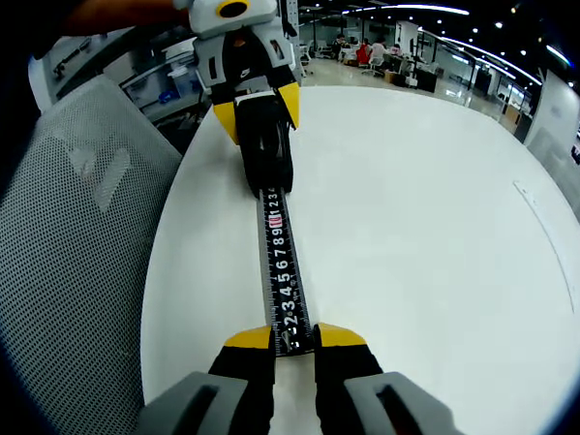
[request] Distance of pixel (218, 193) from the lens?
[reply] 21.5 centimeters.
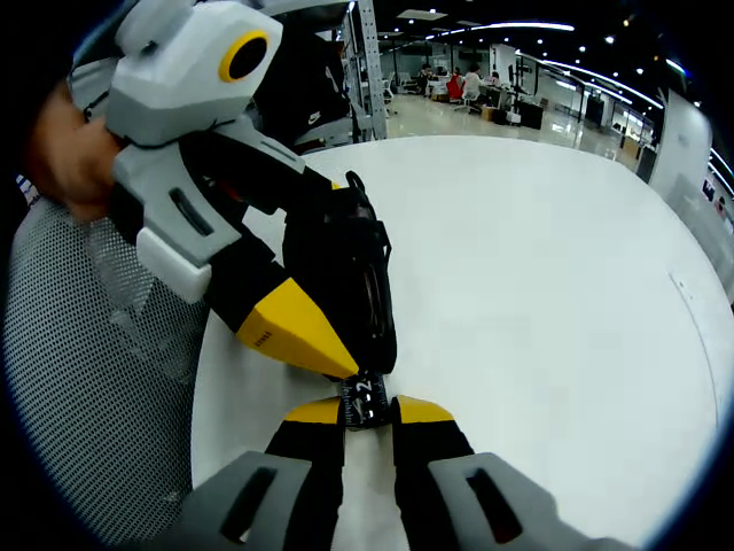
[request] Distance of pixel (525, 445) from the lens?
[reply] 9.4 centimeters.
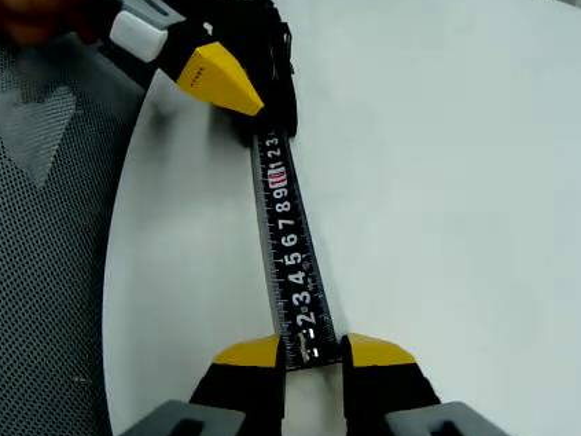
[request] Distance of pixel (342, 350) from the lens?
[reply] 11.0 centimeters.
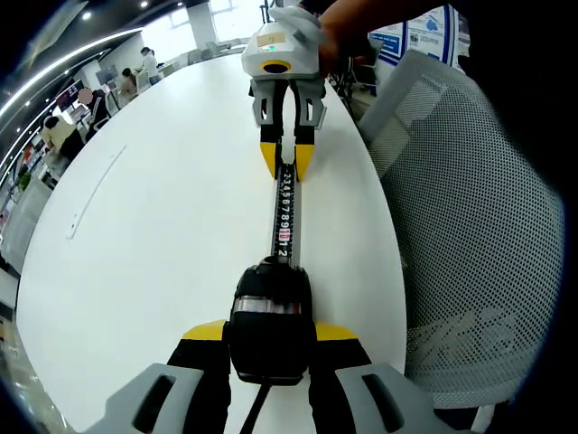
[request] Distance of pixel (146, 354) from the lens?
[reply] 14.3 centimeters.
